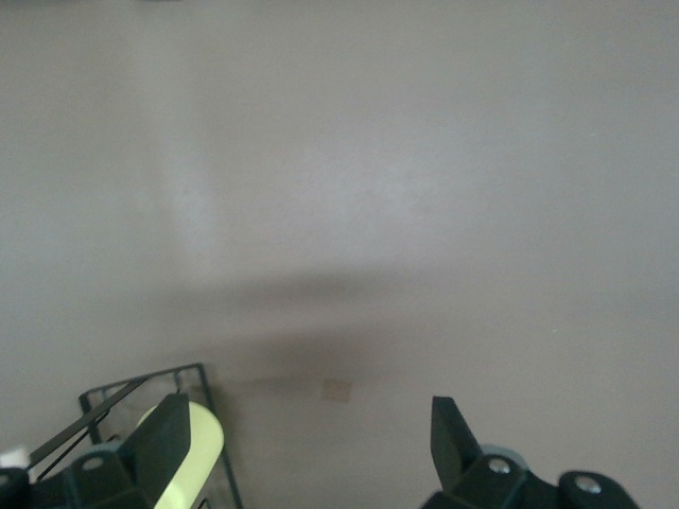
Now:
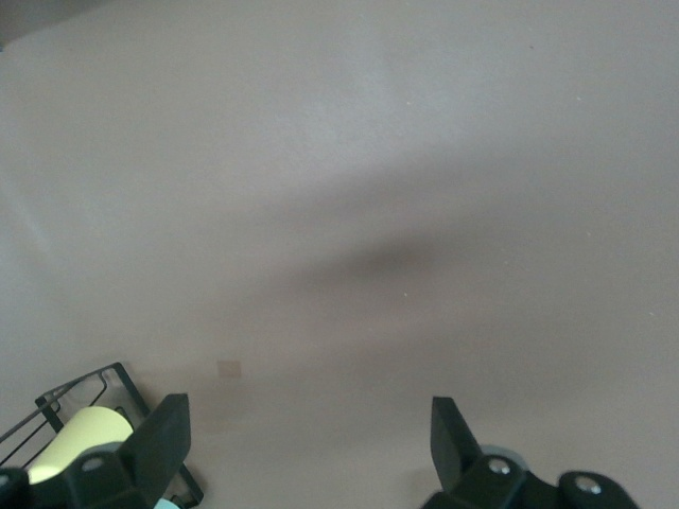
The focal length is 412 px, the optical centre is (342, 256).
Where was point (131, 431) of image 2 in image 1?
[222, 445]
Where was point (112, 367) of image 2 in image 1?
[193, 367]
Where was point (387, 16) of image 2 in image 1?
[583, 48]
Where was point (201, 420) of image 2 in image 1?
[283, 449]
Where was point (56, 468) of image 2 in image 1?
hidden
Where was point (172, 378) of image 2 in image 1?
[263, 390]
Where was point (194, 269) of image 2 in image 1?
[326, 264]
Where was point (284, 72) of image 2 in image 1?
[474, 79]
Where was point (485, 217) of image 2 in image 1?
[644, 257]
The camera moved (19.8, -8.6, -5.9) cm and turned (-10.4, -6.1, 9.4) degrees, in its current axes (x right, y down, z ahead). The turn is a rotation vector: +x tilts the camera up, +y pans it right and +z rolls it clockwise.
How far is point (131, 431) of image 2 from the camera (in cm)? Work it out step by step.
Same point in image 1: (222, 445)
Lens distortion: small
Corrected for the turn = (222, 445) rotated by (10.4, 6.1, -9.4) degrees = (298, 370)
Parallax in x = 298 - 131 = 167 px
Pixels from centre = 298 - 342 = -44 px
Depth = (focal length × move right - pixels from centre × move ahead) / parallax = (412 × 19.8 - (-44) × (-5.9)) / 167 = (8157.6 - 259.6) / 167 = 7898 / 167 = 47.3 cm
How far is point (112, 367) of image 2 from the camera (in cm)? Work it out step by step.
Same point in image 1: (193, 367)
Lens distortion: small
Corrected for the turn = (193, 367) rotated by (10.4, 6.1, -9.4) degrees = (258, 306)
Parallax in x = 258 - 112 = 146 px
Pixels from centre = 258 - 342 = -84 px
Depth = (focal length × move right - pixels from centre × move ahead) / parallax = (412 × 19.8 - (-84) × (-5.9)) / 146 = (8157.6 - 495.6) / 146 = 7662 / 146 = 52.5 cm
